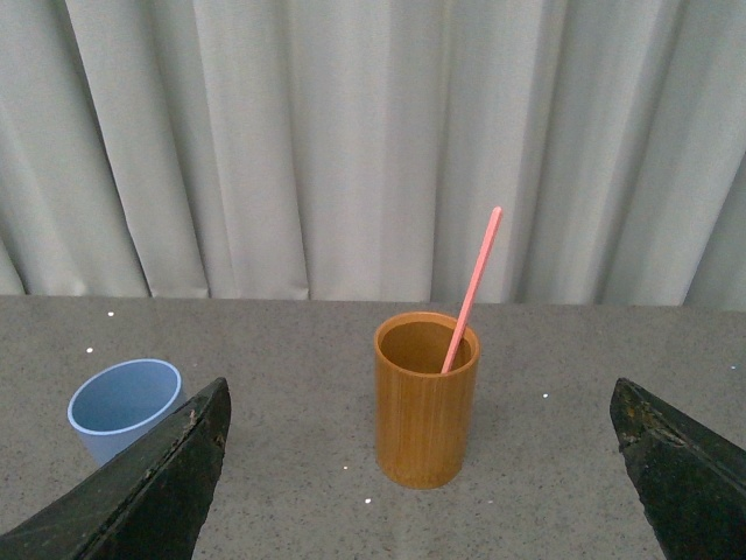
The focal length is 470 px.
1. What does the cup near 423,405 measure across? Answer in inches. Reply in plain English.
Edge to edge, the cup near 423,405 spans 2.9 inches.
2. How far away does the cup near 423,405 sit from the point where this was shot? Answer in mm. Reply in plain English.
From where the picture was taken, the cup near 423,405 is about 344 millimetres away.
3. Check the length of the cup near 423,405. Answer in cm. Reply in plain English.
The span of the cup near 423,405 along its longest direction is 14.9 centimetres.
